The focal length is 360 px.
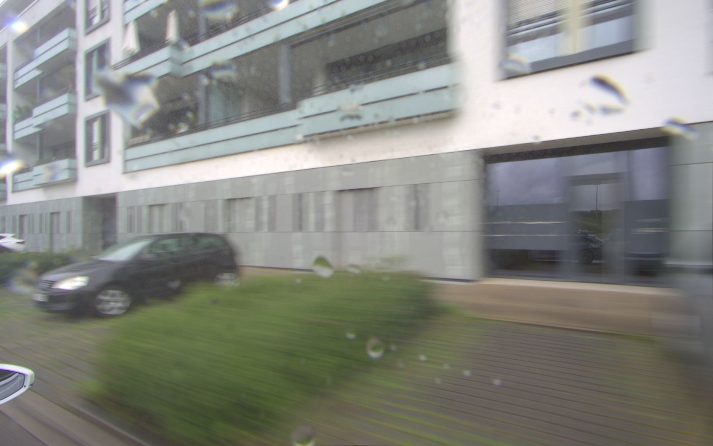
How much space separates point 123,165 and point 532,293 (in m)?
19.2

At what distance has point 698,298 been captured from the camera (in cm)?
343

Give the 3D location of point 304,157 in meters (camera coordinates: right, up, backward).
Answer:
(-1.74, 2.31, -12.13)

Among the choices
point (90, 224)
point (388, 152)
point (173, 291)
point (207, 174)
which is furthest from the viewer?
point (90, 224)

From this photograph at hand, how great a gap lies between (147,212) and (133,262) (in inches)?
463

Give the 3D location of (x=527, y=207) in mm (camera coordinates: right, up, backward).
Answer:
(4436, 560, -9508)

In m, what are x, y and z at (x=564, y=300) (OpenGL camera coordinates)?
(4.17, -1.37, -7.32)

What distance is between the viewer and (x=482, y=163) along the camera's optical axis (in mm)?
9698

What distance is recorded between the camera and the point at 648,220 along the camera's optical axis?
27.0ft

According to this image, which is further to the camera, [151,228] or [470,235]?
[151,228]

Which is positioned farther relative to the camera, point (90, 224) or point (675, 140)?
point (90, 224)

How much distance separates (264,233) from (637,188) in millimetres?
10894

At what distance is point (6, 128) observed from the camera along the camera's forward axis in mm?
27753

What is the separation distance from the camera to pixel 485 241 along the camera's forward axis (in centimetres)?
998

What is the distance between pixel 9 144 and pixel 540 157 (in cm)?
3529

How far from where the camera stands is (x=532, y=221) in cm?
946

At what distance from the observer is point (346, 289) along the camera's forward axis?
469 cm

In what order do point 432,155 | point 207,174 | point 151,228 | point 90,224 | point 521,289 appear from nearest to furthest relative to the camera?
1. point 521,289
2. point 432,155
3. point 207,174
4. point 151,228
5. point 90,224

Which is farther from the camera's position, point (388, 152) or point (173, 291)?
point (388, 152)

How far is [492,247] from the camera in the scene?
9938mm

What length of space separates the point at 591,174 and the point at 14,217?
35.1 m

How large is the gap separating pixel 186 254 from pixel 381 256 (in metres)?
5.14

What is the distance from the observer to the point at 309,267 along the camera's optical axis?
1201 centimetres
